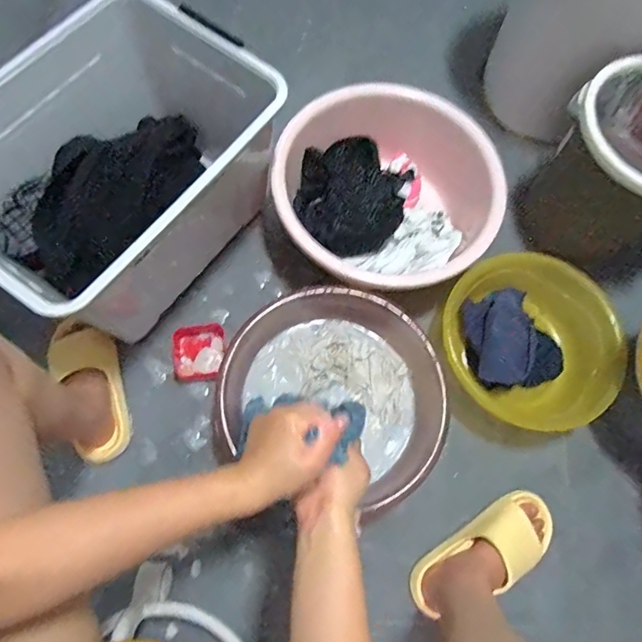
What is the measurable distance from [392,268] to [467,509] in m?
0.437

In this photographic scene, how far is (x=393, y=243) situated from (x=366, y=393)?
0.272m

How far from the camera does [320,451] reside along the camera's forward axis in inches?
17.09

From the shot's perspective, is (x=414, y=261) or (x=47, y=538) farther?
(x=414, y=261)

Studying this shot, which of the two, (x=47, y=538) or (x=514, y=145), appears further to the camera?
(x=514, y=145)

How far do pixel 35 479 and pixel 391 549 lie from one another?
1.998 ft

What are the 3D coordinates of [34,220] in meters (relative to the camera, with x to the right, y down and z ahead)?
(-0.436, -0.152, 0.701)

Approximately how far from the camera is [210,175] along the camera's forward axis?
597 millimetres

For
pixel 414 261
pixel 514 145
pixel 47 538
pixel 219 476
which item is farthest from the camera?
pixel 514 145

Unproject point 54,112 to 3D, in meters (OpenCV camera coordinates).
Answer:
(-0.410, -0.320, 0.709)

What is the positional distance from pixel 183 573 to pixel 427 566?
37.1cm

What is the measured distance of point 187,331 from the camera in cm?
81.7

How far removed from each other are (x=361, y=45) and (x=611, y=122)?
750 mm

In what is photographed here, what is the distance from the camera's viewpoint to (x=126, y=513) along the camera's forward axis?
371 millimetres

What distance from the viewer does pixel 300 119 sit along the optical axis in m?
0.807

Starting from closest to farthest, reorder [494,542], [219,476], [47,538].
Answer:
[47,538], [219,476], [494,542]

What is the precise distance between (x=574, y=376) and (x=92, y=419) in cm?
80.6

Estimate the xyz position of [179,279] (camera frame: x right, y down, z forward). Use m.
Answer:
(-0.253, -0.074, 0.825)

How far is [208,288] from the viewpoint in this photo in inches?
33.12

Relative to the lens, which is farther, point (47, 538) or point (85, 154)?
point (85, 154)

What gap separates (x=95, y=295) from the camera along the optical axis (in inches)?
21.21

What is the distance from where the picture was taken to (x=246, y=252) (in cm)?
87.7

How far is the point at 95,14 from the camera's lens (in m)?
0.676
